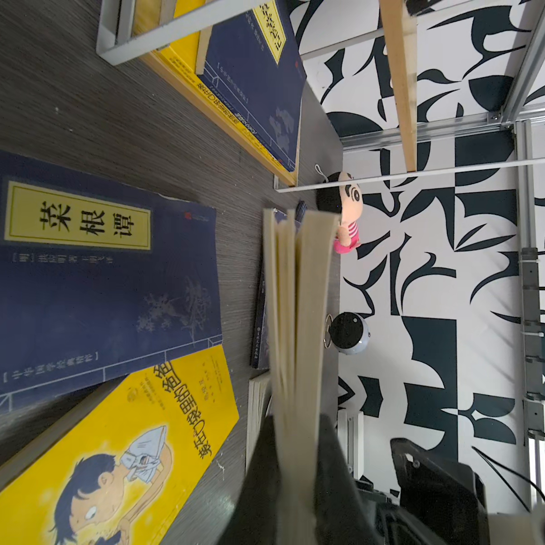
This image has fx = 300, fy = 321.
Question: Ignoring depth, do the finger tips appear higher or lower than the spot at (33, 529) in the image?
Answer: higher

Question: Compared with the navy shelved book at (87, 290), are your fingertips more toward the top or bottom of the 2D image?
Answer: bottom

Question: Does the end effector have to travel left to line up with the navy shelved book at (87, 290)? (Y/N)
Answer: Y

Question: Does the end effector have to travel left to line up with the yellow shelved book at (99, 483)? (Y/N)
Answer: Y

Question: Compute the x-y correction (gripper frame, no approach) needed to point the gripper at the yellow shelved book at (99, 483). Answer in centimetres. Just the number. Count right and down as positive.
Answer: [-13.1, 13.2]

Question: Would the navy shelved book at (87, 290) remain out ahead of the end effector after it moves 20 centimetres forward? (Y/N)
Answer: N

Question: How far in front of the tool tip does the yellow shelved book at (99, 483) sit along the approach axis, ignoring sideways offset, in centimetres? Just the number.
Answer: 6.2

